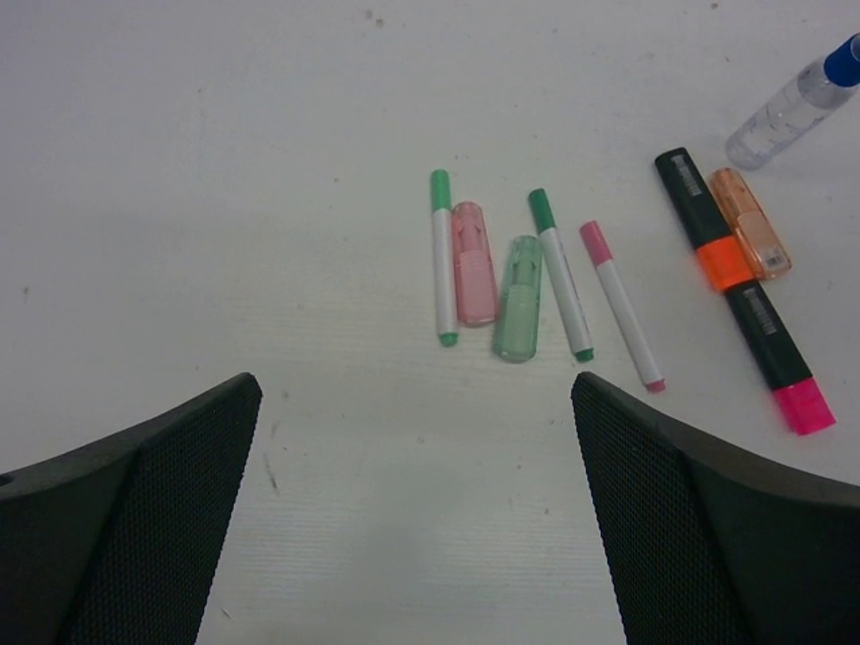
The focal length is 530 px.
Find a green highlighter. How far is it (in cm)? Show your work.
Location: (518, 298)
Edge pixels: (512, 362), (528, 236)
Apparent size = sqrt((528 - 512)**2 + (362 - 236)**2) = 127 px
Physical size ~ 8.7 cm
Depth = focal length * physical size / apparent size = 530 * 8.7 / 127 = 36.3 cm
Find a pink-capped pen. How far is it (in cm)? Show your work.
Location: (621, 304)
Edge pixels: (586, 222), (657, 392)
Apparent size = sqrt((657 - 586)**2 + (392 - 222)**2) = 184 px
Physical size ~ 12.4 cm
Depth = focal length * physical size / apparent size = 530 * 12.4 / 184 = 35.7 cm
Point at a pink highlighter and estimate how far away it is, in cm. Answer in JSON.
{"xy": [472, 262], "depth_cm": 34.9}
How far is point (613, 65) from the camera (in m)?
0.394
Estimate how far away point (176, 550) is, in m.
0.104
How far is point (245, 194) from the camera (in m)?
0.368
